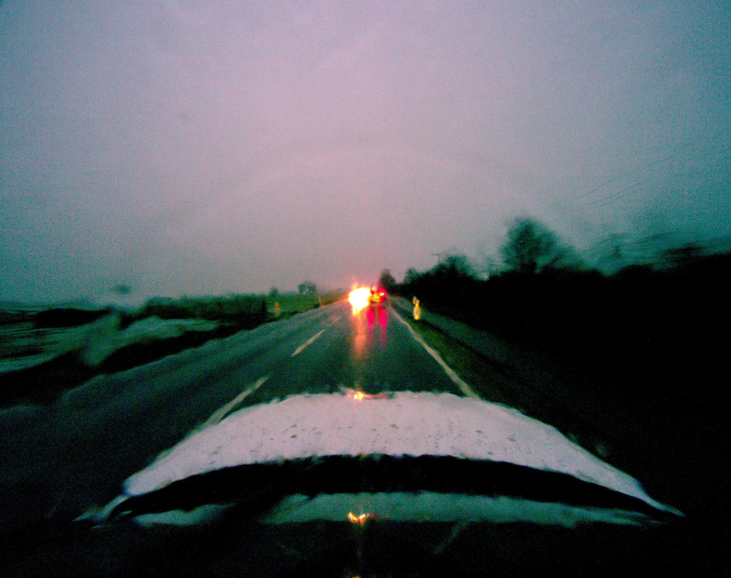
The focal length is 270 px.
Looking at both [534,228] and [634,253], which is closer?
[634,253]

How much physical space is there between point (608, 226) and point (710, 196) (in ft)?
9.21

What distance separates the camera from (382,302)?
24496 mm

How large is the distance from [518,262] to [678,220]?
12933 mm

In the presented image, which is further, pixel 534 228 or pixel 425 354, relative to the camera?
pixel 534 228

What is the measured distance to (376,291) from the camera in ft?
80.6

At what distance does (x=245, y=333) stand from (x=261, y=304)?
1408 cm

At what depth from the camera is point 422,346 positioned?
24.6 feet

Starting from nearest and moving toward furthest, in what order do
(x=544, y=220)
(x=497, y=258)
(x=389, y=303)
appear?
(x=544, y=220) < (x=497, y=258) < (x=389, y=303)

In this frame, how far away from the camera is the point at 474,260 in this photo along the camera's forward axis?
695 inches

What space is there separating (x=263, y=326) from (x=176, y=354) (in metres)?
5.49

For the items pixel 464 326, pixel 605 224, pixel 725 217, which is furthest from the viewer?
pixel 464 326

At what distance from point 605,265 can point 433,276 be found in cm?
1990

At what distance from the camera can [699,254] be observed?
525 cm

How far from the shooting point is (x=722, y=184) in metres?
4.99

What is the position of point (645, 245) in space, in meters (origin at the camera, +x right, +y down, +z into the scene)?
(5.88, -0.88, 5.86)

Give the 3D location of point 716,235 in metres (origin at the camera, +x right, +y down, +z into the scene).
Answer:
(6.52, -0.97, 5.16)

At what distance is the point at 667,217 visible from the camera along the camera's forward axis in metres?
5.63

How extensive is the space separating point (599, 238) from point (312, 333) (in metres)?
9.26

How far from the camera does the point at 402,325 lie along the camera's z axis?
1189cm

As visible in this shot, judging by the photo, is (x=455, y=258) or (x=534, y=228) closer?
(x=534, y=228)

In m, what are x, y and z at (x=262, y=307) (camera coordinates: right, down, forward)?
(-9.20, 1.70, 23.24)

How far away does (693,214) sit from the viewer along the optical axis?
5336 mm
